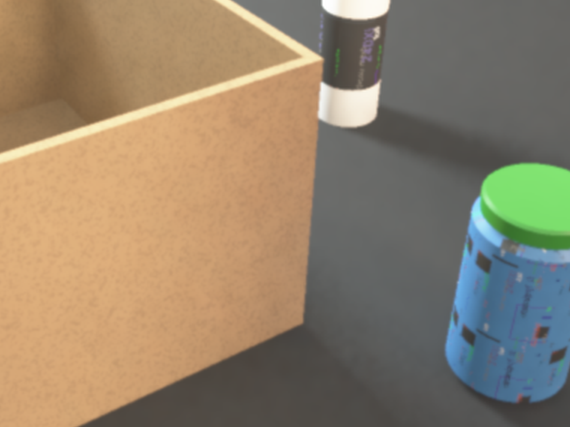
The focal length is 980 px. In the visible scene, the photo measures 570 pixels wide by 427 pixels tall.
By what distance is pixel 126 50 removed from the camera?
31.93 inches

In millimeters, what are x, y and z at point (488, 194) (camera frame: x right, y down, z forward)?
(125, -13, 625)

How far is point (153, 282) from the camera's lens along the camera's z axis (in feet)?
2.019

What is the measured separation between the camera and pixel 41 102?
96.2 centimetres

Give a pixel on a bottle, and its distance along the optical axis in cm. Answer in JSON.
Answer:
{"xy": [356, 12], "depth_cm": 88.8}

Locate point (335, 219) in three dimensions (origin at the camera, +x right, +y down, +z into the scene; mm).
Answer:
(42, 5, 840)

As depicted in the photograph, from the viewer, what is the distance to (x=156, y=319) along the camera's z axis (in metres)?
0.636

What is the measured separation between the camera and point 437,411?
675 mm

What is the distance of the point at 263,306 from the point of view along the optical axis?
69.6 centimetres

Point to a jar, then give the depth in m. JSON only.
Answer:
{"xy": [525, 280], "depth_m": 0.618}

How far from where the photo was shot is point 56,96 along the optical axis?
3.182ft

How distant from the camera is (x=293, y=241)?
679 millimetres
